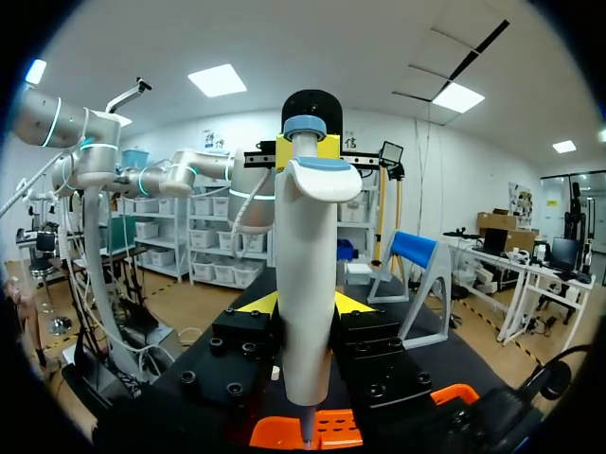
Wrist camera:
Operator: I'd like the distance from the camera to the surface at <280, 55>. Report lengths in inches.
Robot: It's roughly 58.3 inches from the lens.
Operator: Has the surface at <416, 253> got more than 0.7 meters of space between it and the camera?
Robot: No
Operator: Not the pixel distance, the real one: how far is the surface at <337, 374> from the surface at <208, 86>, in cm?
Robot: It's about 286.2 centimeters.
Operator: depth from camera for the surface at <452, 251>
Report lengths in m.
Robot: Roughly 2.494 meters from the viewpoint.
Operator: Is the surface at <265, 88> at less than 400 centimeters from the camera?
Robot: Yes
